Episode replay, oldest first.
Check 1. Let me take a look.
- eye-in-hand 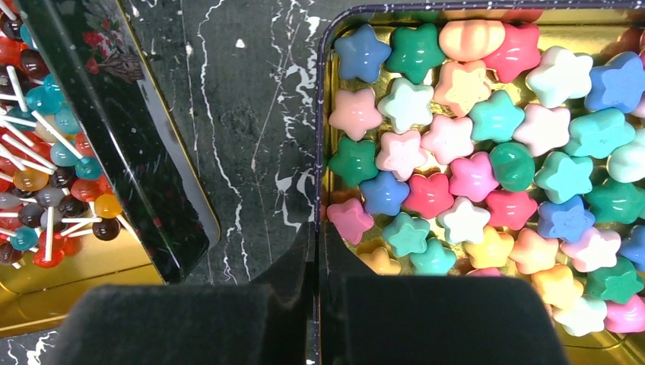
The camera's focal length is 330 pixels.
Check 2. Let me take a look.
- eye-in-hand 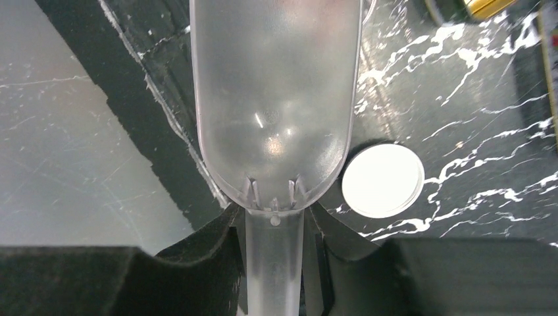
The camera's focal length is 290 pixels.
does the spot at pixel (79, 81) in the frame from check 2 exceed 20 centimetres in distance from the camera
yes

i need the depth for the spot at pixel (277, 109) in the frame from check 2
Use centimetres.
10.1 centimetres

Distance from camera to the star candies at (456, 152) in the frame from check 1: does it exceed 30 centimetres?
no

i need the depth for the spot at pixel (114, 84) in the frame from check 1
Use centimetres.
14.4 centimetres

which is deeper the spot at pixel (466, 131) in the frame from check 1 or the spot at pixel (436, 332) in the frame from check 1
the spot at pixel (466, 131) in the frame from check 1

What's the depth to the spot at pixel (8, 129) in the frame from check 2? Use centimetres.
31.0 centimetres

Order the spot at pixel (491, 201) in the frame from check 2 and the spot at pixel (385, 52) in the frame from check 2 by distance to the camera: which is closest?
the spot at pixel (385, 52) in the frame from check 2

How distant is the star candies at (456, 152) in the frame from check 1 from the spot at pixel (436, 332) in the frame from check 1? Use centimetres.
13.1 centimetres

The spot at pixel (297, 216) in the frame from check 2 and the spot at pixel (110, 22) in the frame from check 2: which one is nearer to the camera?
the spot at pixel (297, 216) in the frame from check 2

